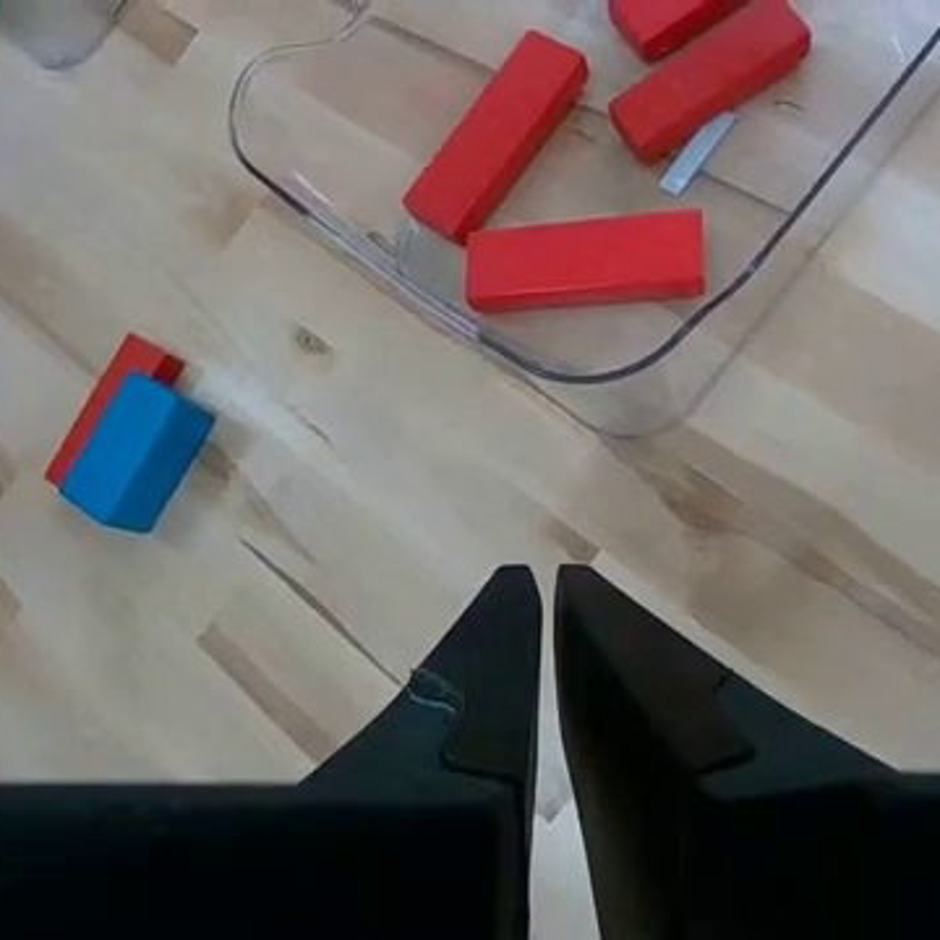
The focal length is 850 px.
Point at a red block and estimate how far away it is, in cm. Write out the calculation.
Position in the image: (515, 116)
Endpoints: (469, 114), (531, 160)
Size in the image = √((531 − 469)² + (160 − 114)²) = 77 px
True size ≈ 3.3 cm
Distance = focal length × true size / size in the image = 850 × 3.3 / 77 = 36.4 cm
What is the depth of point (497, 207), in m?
0.351
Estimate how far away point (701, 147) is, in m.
0.331
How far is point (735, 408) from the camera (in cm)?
31.0
